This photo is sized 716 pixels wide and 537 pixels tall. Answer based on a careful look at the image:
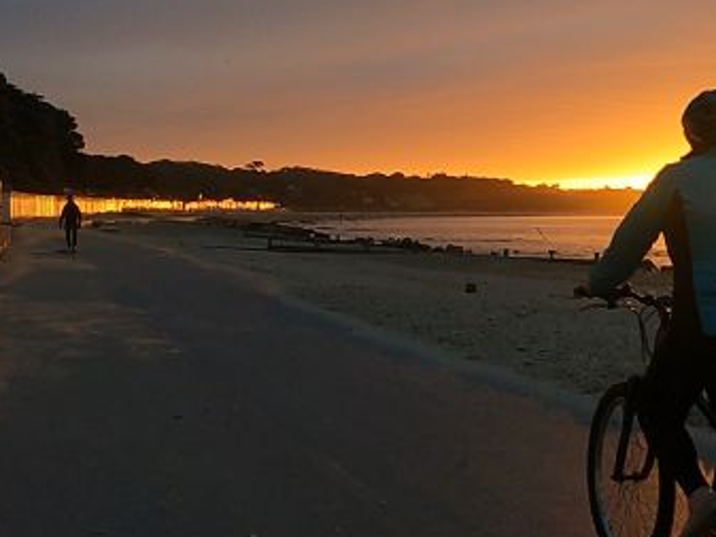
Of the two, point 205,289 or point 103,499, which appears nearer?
point 103,499

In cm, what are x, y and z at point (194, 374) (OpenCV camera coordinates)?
(-160, 105, 1200)

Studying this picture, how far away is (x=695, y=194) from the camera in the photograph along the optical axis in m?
4.34

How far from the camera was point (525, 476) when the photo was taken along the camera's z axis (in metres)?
7.43

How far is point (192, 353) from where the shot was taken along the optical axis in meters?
13.7

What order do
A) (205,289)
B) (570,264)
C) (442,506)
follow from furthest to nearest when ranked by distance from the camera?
(570,264) > (205,289) > (442,506)

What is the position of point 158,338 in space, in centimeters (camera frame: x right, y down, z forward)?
(-248, 87, 1521)

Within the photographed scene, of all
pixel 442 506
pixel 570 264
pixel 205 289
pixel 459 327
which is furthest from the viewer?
pixel 570 264

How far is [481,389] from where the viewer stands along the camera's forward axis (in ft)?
36.6

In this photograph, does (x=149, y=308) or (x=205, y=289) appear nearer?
(x=149, y=308)

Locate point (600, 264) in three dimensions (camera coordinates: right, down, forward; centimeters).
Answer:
(96, -2, 476)

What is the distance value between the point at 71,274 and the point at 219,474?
21901mm

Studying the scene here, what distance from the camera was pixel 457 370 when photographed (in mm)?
12524

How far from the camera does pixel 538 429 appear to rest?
29.7 feet

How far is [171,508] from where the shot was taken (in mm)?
6582

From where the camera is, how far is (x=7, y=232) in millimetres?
59493

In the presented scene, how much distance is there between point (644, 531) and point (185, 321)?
42.0 feet

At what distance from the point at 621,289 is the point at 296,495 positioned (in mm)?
2623

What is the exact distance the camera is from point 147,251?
43.2m

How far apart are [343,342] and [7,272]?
16803 mm

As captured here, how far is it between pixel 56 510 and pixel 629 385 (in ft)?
10.6

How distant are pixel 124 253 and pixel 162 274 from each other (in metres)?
12.5
